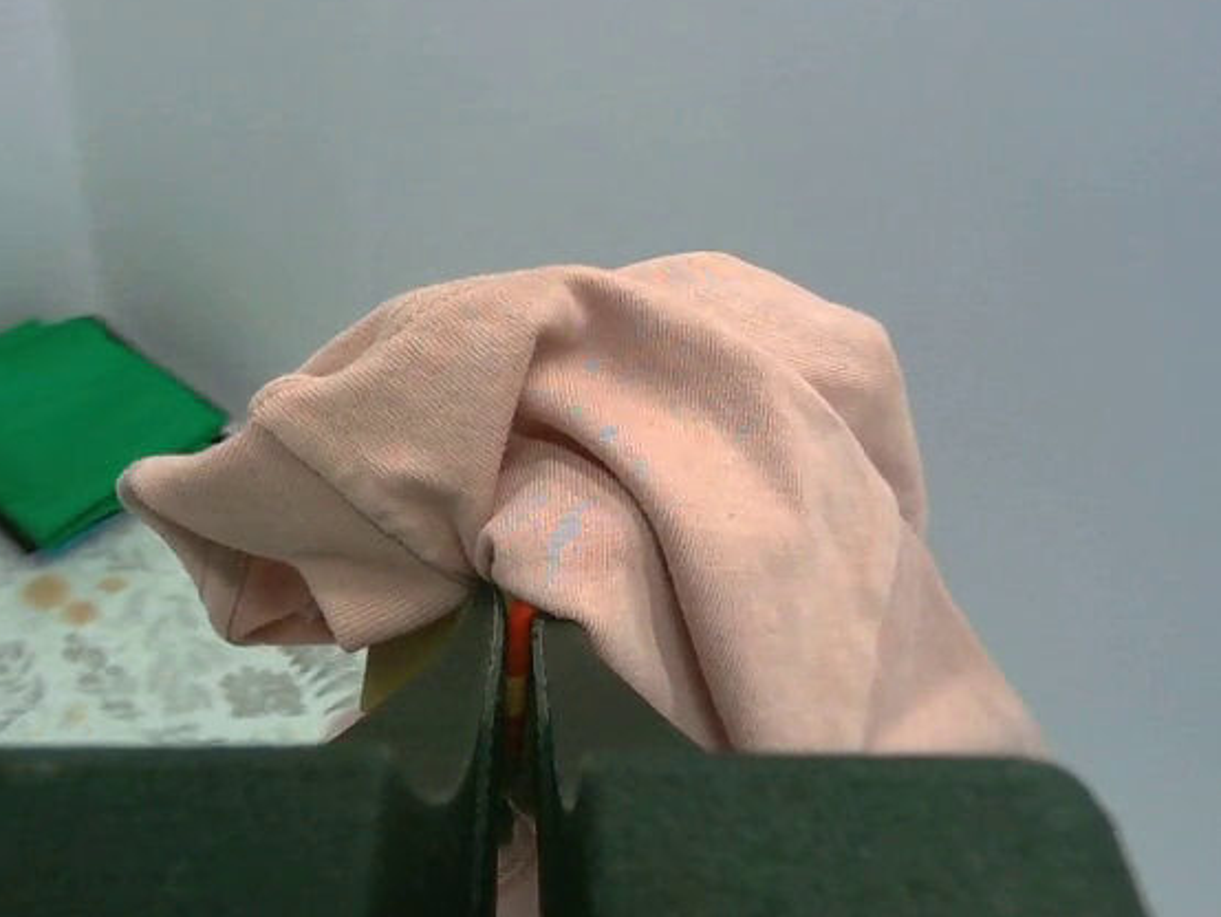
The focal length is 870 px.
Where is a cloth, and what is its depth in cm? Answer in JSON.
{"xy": [664, 446], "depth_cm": 12.8}
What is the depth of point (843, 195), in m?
0.492
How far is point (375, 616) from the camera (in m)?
0.140
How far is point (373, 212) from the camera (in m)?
0.707
